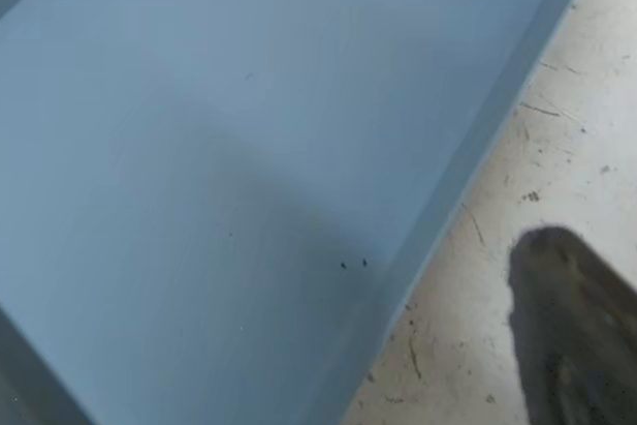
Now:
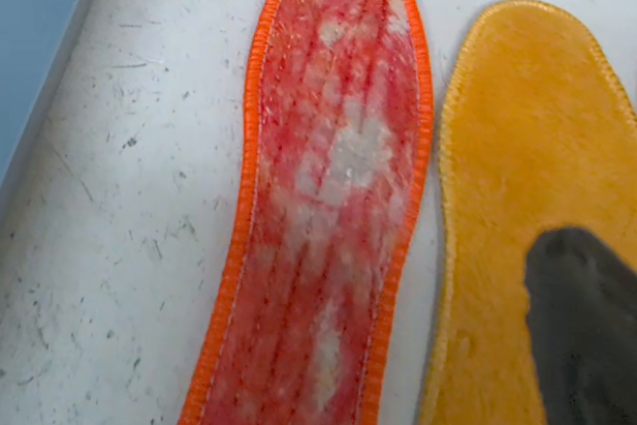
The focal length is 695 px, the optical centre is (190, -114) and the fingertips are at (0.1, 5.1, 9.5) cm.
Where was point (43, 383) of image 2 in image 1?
[412, 412]
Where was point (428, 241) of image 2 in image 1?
out of view
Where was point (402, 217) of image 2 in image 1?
out of view
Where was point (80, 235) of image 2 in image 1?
[465, 273]
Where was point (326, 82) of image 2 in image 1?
out of view
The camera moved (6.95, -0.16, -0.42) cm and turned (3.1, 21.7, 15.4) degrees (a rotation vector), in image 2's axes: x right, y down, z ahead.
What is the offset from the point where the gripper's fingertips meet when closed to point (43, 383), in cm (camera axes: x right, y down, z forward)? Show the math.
Same point in image 1: (412, 412)
Lens distortion: small
Corrected for the turn = (412, 412) rotated by (-3.1, -21.7, -15.4) degrees = (277, 386)
Shift in x = 277 - 43 = 234 px
Pixels from centre = 277 - 190 = 87 px
Depth = (focal length × move right - pixels from centre × move ahead) / shift = (695 × 6.95 - 87 × (-0.42)) / 234 = (4830.25 - (-36.54)) / 234 = 4866.79 / 234 = 20.8 cm
Right of the camera ≈ -4.4 cm
Down from the camera ≈ 13.9 cm
From the fingertips = (right, down, depth) - fingertips = (-4.4, 13.9, 20.8) - (0.1, 5.1, 9.5) = (-4.5, 8.8, 11.3) cm
Would closing now pinch that exact spot? no
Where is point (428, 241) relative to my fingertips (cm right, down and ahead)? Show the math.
Same point in image 1: out of view, so can't triangulate
Depth ≈ 25.1 cm
Right of the camera ≈ 8.6 cm
Down from the camera ≈ 12.0 cm
From the fingertips = (right, down, depth) - fingertips = (8.6, 12.0, 25.1) - (0.1, 5.1, 9.5) = (8.5, 6.9, 15.6) cm
Would closing now pinch that exact spot? no
